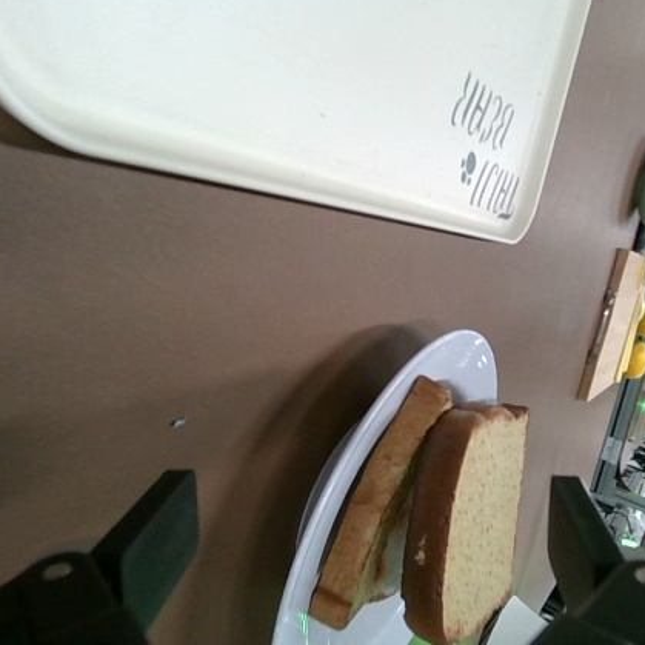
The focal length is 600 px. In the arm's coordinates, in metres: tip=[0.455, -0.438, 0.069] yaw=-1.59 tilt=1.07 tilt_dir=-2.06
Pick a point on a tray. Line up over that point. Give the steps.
Tray: at (370, 60)
Going straight down, the gripper lands at: (180, 412)
Offset right in the image: about 0.115 m
Offset up in the image: about 0.097 m
Image right, in the arm's axes = (cos(yaw), sin(yaw)) = (cos(-1.59), sin(-1.59)) = (-0.019, -1.000)
Image up, in the arm's axes = (-sin(yaw), cos(yaw)) = (1.000, -0.019)
Move = offset right * image right + offset up * image up = 0.115 * (-0.019, -1.000) + 0.097 * (1.000, -0.019) = (0.095, -0.117) m
Target = tip + move = (0.455, -0.438) + (0.095, -0.117) = (0.550, -0.555) m
Length of the move = sqrt(0.095^2 + (-0.117)^2) = 0.151 m
Lined up before moving (within 0.02 m)? 0.151 >= 0.02, so no
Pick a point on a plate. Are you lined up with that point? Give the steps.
Plate: at (459, 360)
Going straight down, the gripper lands at: (180, 412)
Offset right in the image: about 0.149 m
Offset up in the image: about -0.060 m, after correcting for the viewing angle (in raw pixels, the point is above the landing spot)
Image right, in the arm's axes = (cos(yaw), sin(yaw)) = (cos(-1.59), sin(-1.59)) = (-0.019, -1.000)
Image up, in the arm's axes = (-sin(yaw), cos(yaw)) = (1.000, -0.019)
Move = offset right * image right + offset up * image up = 0.149 * (-0.019, -1.000) + (-0.060) * (1.000, -0.019) = (-0.063, -0.148) m
Target = tip + move = (0.455, -0.438) + (-0.063, -0.148) = (0.392, -0.586) m
Length of the move = sqrt((-0.063)^2 + (-0.148)^2) = 0.161 m
Lined up (within 0.02 m)? 0.161 >= 0.02, so no
